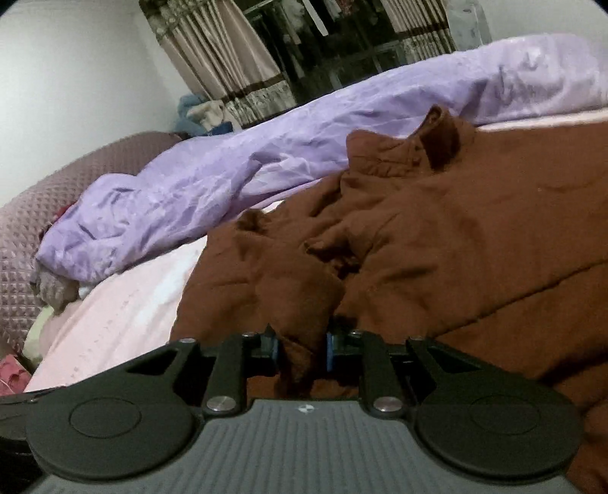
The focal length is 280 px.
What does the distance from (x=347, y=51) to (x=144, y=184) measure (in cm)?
272.3

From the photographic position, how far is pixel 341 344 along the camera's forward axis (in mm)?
99

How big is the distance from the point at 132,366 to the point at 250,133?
703 millimetres

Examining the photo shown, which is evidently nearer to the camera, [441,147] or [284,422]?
[284,422]

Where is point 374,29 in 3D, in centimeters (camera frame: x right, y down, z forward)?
(71.2, -240.8, 224.1)

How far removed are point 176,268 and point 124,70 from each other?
2437 millimetres

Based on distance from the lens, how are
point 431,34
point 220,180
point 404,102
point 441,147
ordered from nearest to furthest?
point 441,147
point 404,102
point 220,180
point 431,34

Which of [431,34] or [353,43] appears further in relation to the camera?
[353,43]

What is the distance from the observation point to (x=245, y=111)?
199.1cm

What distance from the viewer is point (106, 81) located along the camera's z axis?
57.83 inches

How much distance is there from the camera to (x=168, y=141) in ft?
5.76

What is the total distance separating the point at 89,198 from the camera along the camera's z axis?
2.531ft

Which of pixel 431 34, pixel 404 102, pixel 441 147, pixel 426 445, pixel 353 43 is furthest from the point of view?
pixel 353 43

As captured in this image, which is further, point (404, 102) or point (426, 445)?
point (404, 102)

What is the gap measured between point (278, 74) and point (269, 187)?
2.01 meters

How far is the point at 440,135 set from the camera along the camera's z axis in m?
0.24

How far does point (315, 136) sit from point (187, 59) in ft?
8.02

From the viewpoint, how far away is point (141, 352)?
0.807ft

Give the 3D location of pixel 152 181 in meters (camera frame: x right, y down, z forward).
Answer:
(-0.633, -0.301, 1.003)

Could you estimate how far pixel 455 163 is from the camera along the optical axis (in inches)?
9.18

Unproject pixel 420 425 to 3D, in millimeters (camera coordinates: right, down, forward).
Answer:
(23, 35, 47)

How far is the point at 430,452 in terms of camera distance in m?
0.04

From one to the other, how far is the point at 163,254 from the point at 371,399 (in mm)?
491
